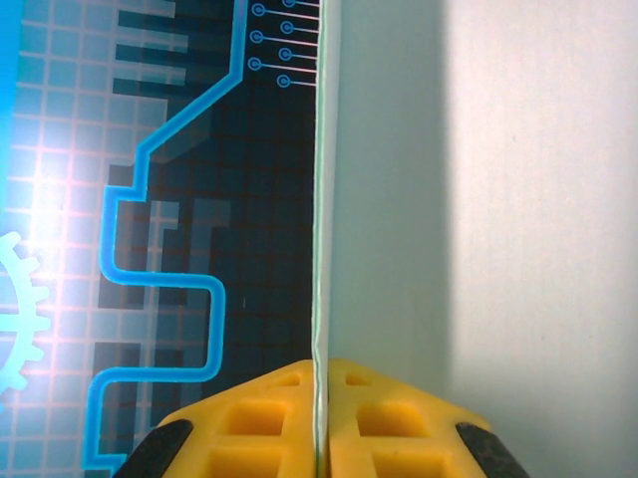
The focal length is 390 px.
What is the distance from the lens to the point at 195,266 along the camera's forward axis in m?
0.484

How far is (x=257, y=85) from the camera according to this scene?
50.5cm

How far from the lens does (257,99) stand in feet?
1.656

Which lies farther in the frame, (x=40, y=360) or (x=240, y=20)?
(x=240, y=20)

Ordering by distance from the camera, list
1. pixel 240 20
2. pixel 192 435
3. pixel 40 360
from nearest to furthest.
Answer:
pixel 192 435 < pixel 40 360 < pixel 240 20

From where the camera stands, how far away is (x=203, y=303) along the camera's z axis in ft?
1.587

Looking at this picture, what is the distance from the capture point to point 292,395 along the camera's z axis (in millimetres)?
73

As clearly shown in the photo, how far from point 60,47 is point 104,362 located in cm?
38.8

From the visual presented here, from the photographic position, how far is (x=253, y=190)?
0.499 meters

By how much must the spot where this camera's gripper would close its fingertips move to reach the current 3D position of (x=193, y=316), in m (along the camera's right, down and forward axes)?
(-0.157, 0.062, 0.388)

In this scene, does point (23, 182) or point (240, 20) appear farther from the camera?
point (240, 20)

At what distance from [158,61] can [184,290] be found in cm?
29.1

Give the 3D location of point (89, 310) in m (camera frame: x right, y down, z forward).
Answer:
(-0.276, 0.086, 0.463)

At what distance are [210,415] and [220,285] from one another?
43.6 cm

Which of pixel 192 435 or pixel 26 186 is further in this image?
pixel 26 186

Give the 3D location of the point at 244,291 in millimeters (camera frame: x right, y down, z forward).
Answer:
(-94, 67, 492)

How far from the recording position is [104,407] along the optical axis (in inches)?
18.15

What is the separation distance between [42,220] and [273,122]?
11.98 inches

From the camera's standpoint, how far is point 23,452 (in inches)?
17.55

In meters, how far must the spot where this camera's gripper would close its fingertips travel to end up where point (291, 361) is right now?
0.424

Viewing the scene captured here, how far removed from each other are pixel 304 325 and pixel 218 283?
0.121 meters

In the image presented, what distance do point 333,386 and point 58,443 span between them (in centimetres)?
53.1

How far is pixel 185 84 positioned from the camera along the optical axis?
1.612 feet

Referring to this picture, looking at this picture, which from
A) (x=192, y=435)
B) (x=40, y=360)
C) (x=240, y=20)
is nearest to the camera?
(x=192, y=435)

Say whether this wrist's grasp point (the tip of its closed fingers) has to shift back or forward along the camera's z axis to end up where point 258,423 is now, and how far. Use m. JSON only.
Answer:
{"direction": "back", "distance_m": 0.021}

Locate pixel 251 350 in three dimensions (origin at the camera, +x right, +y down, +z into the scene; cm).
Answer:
(-8.5, 14.1, 49.0)

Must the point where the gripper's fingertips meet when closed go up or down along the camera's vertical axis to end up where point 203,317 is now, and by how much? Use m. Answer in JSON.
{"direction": "down", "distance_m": 0.064}
